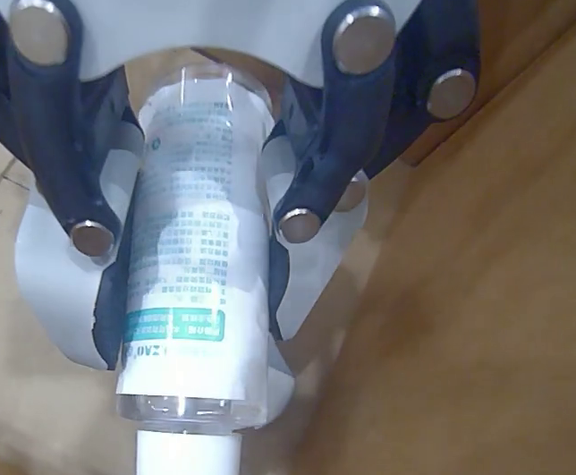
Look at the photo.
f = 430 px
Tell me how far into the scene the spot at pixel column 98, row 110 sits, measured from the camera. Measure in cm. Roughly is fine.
Approximately 8 cm.
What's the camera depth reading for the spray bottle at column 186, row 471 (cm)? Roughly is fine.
Approximately 9 cm.
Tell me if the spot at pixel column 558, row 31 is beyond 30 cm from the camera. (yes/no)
No.
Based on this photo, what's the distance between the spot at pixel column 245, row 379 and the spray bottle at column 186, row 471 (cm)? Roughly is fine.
Approximately 3 cm.
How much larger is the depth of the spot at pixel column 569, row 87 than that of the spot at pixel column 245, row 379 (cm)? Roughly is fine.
Approximately 5 cm.
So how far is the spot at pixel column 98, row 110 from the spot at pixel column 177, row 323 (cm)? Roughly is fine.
Approximately 5 cm.
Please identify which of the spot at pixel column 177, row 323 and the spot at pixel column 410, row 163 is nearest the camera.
The spot at pixel column 177, row 323.
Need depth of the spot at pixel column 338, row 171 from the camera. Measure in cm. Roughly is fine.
Approximately 9 cm.
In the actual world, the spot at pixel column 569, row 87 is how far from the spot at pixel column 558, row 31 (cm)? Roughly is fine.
Approximately 3 cm.
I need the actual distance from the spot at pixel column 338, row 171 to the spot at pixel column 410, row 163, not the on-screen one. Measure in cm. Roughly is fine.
Approximately 18 cm.
